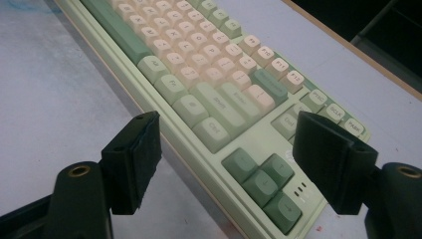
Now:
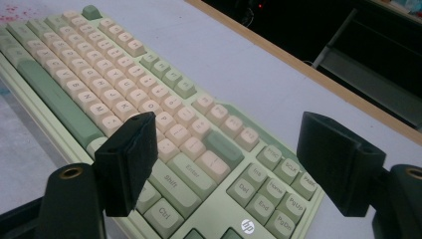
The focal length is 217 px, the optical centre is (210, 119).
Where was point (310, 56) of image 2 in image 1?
hidden
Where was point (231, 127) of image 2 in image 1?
[277, 68]
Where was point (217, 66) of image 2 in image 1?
[256, 23]
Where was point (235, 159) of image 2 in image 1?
[281, 96]
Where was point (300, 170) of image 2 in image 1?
[345, 115]
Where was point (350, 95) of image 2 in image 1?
[389, 72]
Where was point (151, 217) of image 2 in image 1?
[201, 129]
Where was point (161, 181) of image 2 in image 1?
[211, 101]
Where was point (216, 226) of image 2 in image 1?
[261, 150]
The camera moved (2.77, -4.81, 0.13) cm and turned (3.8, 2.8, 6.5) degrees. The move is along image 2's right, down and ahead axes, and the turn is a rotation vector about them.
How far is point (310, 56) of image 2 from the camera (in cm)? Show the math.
Same point in image 1: hidden, so can't triangulate
Depth by eye ≈ 156.2 cm
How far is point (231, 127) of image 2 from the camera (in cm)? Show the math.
Same point in image 1: (277, 68)
Lens distortion: small
Without the rotation = (277, 68) rotated by (-3.8, -2.8, -6.5) degrees = (260, 77)
Shift in y = 77 − 127 = -50 px
Pixels from centre = 77 − 119 = -42 px
Depth = (focal length × move down − pixels from centre × move ahead) ÷ shift = (217 × (-4.81) − (-42) × 0.13) ÷ (-50) = (-1043.77 − (-5.46)) ÷ (-50) = -1038.31 ÷ (-50) = 20.8 cm
